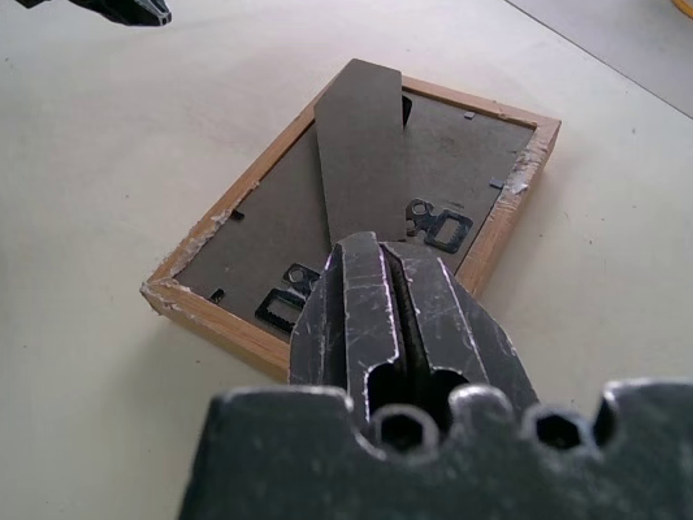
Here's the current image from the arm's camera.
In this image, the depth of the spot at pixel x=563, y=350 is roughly 19.1 centimetres.
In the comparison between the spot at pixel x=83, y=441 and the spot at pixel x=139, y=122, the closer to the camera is the spot at pixel x=83, y=441.
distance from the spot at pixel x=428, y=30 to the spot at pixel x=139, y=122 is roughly 18.7 centimetres
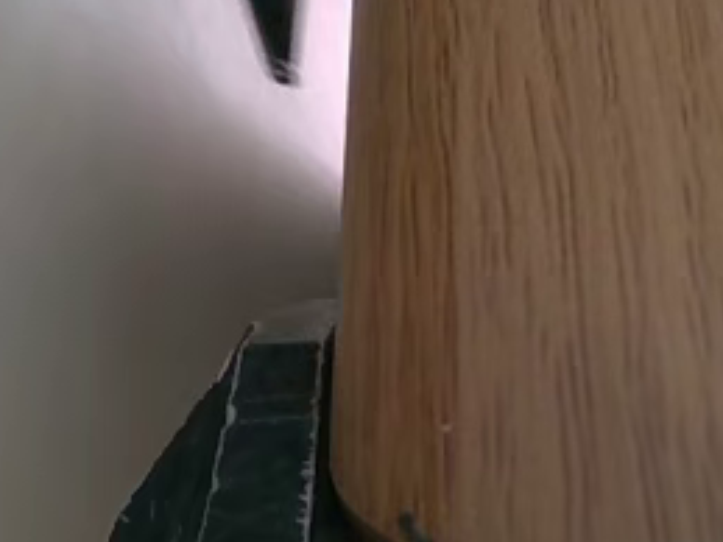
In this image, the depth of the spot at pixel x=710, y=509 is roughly 6.2 centimetres.
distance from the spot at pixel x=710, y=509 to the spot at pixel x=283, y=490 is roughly 2.6 centimetres
